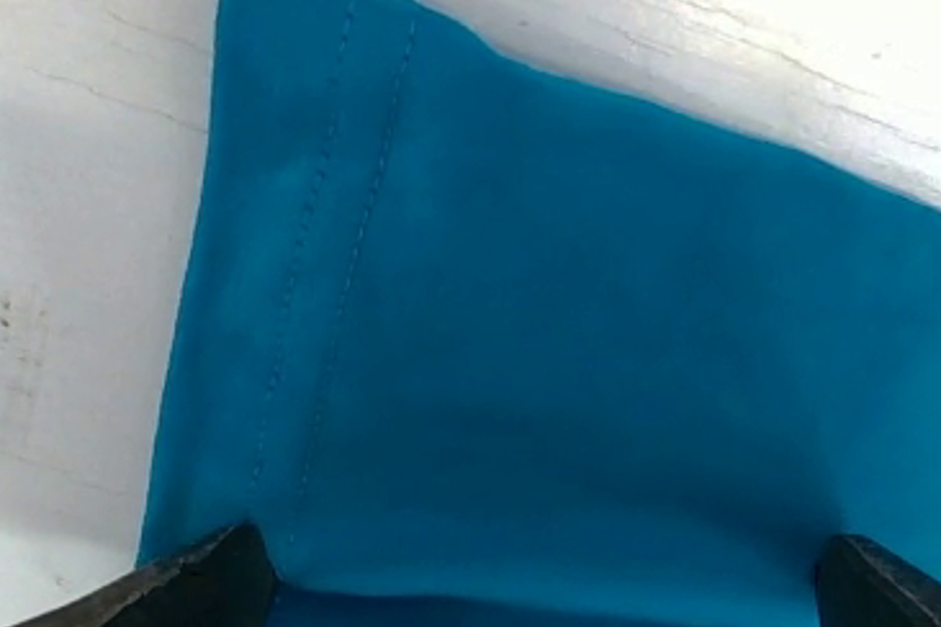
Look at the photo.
**What's the fingertip-to-target distance if the target is the teal cloth at (551, 361)? Roughly is fine.**
The gap is 3 centimeters.

